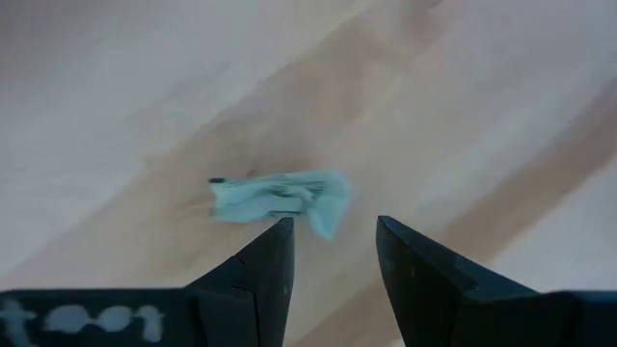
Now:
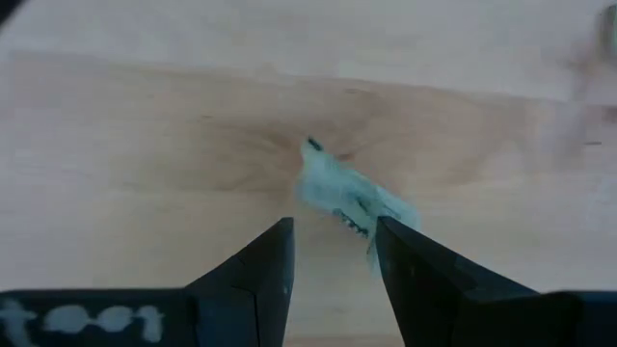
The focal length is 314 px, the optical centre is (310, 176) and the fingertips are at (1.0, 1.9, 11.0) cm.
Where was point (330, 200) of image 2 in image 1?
[255, 208]
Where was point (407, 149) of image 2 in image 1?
[297, 129]
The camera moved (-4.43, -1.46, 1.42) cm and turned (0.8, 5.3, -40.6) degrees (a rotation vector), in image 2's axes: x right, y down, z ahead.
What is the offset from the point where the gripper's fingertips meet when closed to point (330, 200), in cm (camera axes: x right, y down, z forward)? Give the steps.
Match in image 1: (255, 208)
Lens distortion: small
Corrected for the turn = (255, 208) rotated by (-0.8, -5.3, 40.6) degrees = (217, 158)
Parallax in x = 217 - 330 = -113 px
Pixels from centre = 217 - 310 = -93 px
Depth = (focal length * move right - pixels from centre * move ahead) / parallax = (314 * (-4.43) - (-93) * 1.42) / (-113) = (-1391.02 - (-132.06)) / (-113) = -1258.96 / (-113) = 11.1 cm
Right of the camera = (x - centre x) * depth / focal length = (330 - 310) * 11.1 / 314 = 0.7 cm
Down from the camera = (y - centre y) * depth / focal length = (200 - 176) * 11.1 / 314 = 0.8 cm
From the fingertips = (right, down, depth) - fingertips = (0.7, 0.8, 11.1) - (1.0, 1.9, 11.0) = (-0.3, -1.1, 0.1) cm
Between the fingers? maybe
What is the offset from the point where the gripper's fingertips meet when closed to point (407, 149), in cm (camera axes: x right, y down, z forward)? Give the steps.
Match in image 1: (297, 129)
Lens distortion: small
Corrected for the turn = (297, 129) rotated by (-0.8, -5.3, 40.6) degrees = (303, 126)
Parallax in x = 303 - 407 = -104 px
Pixels from centre = 303 - 310 = -7 px
Depth = (focal length * move right - pixels from centre * move ahead) / parallax = (314 * (-4.43) - (-7) * 1.42) / (-104) = (-1391.02 - (-9.94)) / (-104) = -1381.08 / (-104) = 13.3 cm
Right of the camera = (x - centre x) * depth / focal length = (407 - 310) * 13.3 / 314 = 4.1 cm
Down from the camera = (y - centre y) * depth / focal length = (149 - 176) * 13.3 / 314 = -1.1 cm
From the fingertips = (right, down, depth) - fingertips = (4.1, -1.1, 13.3) - (1.0, 1.9, 11.0) = (3.1, -3.0, 2.3) cm
Between the fingers? no
